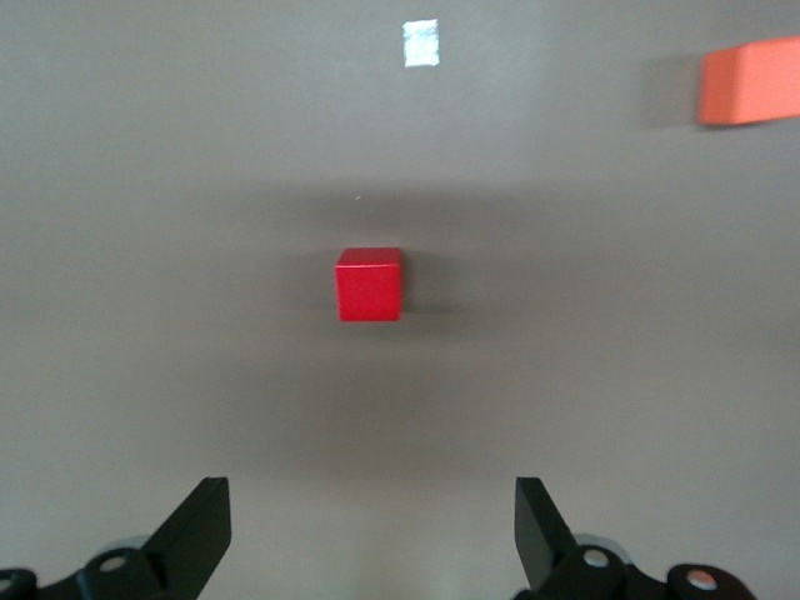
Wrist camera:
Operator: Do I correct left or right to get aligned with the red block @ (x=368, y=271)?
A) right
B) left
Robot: B
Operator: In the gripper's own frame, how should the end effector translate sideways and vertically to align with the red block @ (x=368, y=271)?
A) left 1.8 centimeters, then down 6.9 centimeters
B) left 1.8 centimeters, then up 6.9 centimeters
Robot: B
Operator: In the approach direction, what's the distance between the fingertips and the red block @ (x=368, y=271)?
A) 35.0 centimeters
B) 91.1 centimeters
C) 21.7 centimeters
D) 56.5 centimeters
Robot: C
